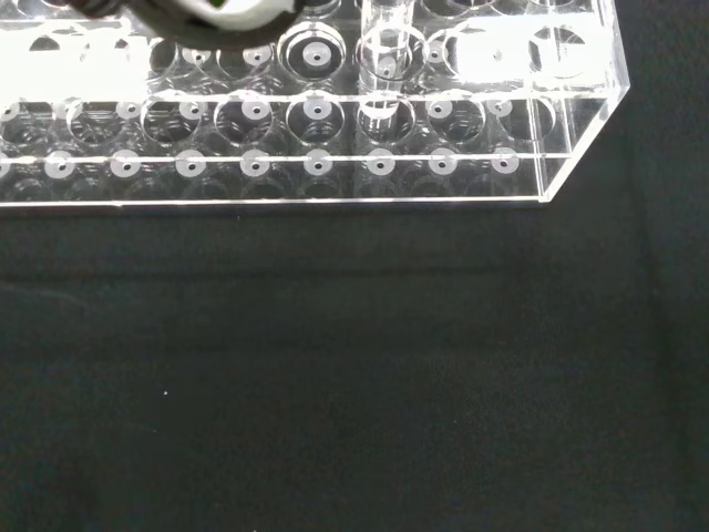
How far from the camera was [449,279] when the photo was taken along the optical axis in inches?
9.74

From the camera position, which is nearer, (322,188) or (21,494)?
(21,494)

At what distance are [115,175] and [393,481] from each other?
0.490 ft

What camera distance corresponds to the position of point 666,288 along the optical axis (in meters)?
0.250

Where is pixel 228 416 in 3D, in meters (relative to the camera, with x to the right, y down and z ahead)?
(-0.043, 0.050, 0.228)

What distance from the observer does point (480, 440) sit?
22.9cm

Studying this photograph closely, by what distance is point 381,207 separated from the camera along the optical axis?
25.6cm

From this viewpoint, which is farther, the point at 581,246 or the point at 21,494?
the point at 581,246

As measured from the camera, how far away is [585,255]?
253 millimetres

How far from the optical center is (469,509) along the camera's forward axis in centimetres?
22.1

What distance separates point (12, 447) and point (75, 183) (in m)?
0.095

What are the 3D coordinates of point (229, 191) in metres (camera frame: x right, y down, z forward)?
(-0.048, -0.029, 0.254)

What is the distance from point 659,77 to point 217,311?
0.202 metres

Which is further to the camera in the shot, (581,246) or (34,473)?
(581,246)

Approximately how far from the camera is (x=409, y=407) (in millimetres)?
231

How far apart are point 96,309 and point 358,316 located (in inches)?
3.61

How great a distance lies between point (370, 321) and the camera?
0.241 metres
